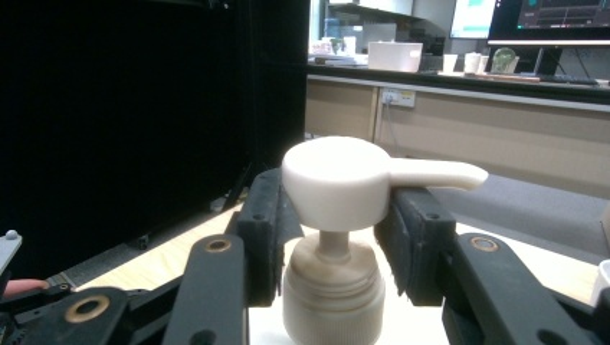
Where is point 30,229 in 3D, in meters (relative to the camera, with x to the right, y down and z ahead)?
(-0.896, 0.183, 1.016)

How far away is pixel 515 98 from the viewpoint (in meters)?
1.161

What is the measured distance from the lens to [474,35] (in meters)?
3.778

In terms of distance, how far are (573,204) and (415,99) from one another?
0.945 metres

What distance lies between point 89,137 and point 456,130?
152.8 cm

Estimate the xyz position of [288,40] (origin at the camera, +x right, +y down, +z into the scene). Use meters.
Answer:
(-0.066, -0.569, 1.333)

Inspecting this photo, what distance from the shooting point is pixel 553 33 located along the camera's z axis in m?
1.487

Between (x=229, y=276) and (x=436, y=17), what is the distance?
5.026 metres

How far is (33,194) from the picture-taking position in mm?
989

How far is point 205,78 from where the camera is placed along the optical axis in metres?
1.336

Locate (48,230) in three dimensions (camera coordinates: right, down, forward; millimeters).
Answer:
(-871, 194, 1054)

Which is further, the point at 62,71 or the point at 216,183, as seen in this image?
the point at 216,183

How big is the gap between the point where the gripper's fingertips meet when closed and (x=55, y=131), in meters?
1.188

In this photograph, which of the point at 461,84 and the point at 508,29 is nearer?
the point at 461,84

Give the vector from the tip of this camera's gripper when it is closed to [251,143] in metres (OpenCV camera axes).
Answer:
(-0.272, -0.161, 1.445)

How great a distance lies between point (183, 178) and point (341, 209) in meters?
1.445

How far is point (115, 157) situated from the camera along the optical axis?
1152mm

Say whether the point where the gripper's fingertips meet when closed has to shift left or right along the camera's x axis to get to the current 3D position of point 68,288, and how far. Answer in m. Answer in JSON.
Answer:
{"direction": "left", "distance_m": 0.196}

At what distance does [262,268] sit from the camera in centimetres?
7.6

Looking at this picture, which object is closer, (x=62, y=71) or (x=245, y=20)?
(x=62, y=71)

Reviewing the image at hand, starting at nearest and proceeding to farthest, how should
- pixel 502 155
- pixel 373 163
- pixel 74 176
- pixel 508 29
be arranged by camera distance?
pixel 373 163, pixel 74 176, pixel 502 155, pixel 508 29

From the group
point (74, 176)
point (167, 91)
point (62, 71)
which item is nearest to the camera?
point (62, 71)

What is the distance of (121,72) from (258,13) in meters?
0.601

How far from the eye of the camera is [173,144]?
4.331 feet

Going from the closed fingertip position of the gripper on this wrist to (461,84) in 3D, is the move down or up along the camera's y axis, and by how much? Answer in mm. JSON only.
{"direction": "up", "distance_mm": 300}

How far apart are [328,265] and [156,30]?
1.285m

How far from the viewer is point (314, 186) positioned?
82mm
